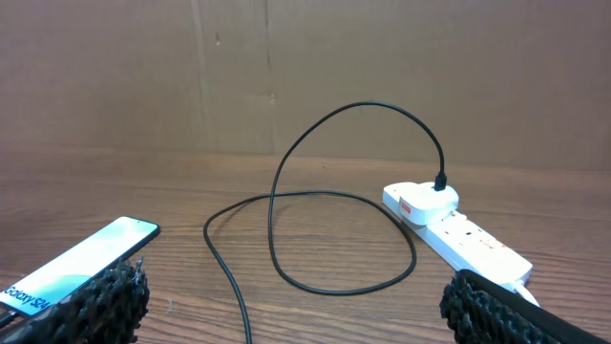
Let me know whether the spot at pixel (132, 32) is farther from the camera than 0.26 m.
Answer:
yes
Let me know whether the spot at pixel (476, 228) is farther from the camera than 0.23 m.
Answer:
yes
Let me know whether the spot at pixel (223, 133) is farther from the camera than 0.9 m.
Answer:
no
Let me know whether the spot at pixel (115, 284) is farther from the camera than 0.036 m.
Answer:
yes
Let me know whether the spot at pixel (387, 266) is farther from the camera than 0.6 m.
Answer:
no
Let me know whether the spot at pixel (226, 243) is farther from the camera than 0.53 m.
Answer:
no
